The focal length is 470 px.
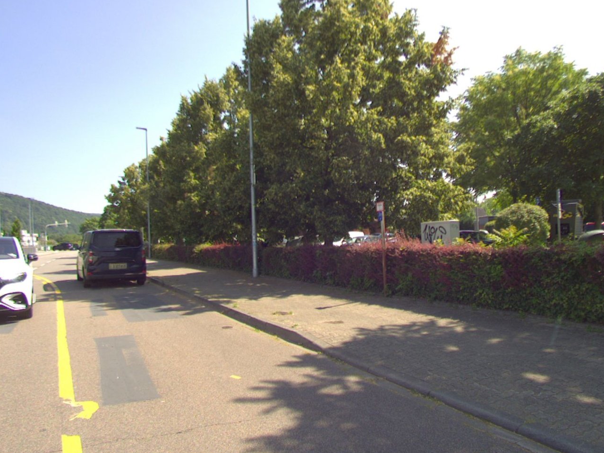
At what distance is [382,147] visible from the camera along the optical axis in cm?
1326

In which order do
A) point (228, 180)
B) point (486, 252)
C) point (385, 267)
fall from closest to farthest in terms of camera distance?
point (486, 252) < point (385, 267) < point (228, 180)

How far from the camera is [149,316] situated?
9.88 m

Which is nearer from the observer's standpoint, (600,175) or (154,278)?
(154,278)

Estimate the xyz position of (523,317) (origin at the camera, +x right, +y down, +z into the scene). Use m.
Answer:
(3.48, 1.39, 7.24)

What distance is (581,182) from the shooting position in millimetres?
20342

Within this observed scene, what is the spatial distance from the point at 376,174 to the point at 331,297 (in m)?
4.03

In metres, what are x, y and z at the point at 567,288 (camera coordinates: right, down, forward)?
(3.87, 0.88, 6.70)

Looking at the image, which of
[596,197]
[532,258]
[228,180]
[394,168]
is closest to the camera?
[532,258]

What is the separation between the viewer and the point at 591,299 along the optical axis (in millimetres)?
6372

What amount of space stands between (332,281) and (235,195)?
255 inches

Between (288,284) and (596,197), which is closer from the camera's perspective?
(288,284)

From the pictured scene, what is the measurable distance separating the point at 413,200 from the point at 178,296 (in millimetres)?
7239

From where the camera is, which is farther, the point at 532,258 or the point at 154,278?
the point at 154,278

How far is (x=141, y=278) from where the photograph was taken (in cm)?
1559

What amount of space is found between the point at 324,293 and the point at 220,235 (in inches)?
689

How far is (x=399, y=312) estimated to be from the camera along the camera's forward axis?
8454 mm

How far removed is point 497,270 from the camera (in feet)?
25.2

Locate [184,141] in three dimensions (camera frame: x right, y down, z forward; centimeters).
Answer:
(-678, -480, 2762)

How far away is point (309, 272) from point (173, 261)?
18.9 meters

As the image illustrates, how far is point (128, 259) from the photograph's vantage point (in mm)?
15456

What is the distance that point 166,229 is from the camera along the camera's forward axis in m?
39.1

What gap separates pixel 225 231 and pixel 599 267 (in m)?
20.7
